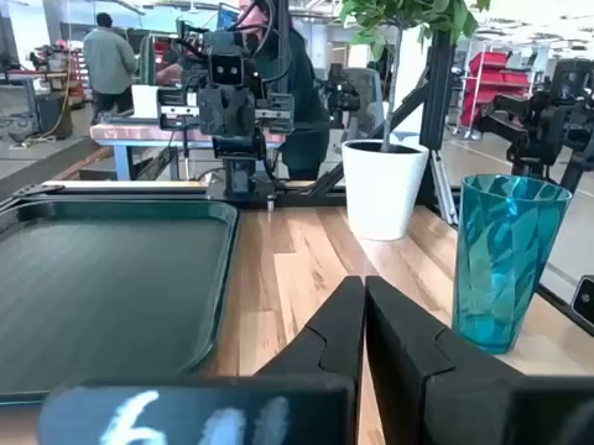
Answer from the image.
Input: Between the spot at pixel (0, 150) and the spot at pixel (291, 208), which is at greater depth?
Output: spot at pixel (0, 150)
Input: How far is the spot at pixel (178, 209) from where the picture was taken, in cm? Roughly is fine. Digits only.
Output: 70
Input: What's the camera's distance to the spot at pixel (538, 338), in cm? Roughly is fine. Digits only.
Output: 38
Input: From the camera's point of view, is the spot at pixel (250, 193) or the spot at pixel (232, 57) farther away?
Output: spot at pixel (250, 193)
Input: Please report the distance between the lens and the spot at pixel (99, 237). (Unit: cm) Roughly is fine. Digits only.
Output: 61
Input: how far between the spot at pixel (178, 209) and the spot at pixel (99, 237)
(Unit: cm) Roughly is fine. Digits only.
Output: 13
